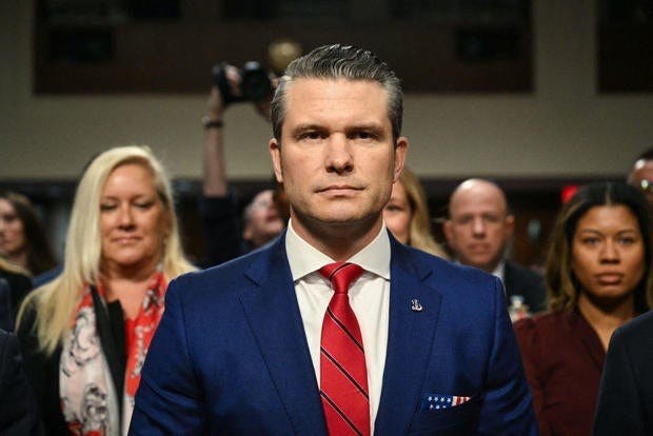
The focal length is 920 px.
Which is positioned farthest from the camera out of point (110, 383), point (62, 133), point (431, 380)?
point (62, 133)

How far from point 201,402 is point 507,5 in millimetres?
6705

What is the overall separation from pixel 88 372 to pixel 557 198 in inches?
244

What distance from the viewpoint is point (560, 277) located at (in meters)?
2.22

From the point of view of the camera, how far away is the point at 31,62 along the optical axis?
725 centimetres

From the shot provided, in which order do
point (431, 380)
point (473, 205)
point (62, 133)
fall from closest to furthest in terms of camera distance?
point (431, 380)
point (473, 205)
point (62, 133)

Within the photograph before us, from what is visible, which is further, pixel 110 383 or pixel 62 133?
pixel 62 133

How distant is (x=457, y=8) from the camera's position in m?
7.55

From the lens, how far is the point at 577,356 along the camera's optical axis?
81.3 inches

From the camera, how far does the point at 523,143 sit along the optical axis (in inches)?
287

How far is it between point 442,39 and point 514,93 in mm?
723

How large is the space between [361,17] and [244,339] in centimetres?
630

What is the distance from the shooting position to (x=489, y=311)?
1.44m

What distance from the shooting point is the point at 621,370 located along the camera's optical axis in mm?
1396

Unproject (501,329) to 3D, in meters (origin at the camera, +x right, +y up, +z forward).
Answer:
(0.27, -0.17, 1.43)

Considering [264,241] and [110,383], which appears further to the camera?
[264,241]

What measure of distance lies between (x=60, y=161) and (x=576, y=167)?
161 inches

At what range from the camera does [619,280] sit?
2.13m

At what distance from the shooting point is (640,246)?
217 centimetres

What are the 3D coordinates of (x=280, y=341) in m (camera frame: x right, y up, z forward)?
(-0.07, -0.19, 1.38)

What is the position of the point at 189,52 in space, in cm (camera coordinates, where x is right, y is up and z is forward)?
(-109, 132, 729)

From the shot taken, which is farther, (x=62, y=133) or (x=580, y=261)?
(x=62, y=133)

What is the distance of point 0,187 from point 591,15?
15.8 feet
